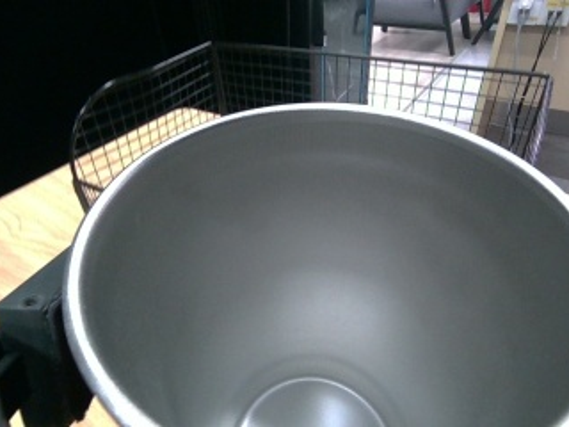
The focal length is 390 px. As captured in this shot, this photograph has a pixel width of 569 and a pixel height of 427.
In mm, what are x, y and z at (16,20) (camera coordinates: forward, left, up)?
(1007, 709, 512)

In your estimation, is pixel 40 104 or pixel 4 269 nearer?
pixel 4 269

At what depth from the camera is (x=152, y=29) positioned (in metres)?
1.34

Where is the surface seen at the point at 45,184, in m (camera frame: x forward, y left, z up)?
(0.519, 0.325, 0.040)

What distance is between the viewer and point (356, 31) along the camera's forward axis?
1.73m

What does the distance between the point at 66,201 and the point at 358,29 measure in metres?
1.61

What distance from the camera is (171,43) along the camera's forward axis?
1.44m

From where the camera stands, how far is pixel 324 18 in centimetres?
151.2

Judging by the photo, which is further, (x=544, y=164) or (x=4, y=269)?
(x=544, y=164)

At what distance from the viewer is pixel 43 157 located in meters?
1.17

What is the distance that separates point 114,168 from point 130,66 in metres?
0.94

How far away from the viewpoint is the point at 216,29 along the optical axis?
141.8 centimetres

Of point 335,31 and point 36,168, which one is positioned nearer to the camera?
point 36,168

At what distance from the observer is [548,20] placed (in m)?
1.23

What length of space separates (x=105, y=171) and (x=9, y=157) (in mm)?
770

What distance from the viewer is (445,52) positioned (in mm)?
2865

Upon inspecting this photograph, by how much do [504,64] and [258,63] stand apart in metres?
0.87

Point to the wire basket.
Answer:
(367, 75)
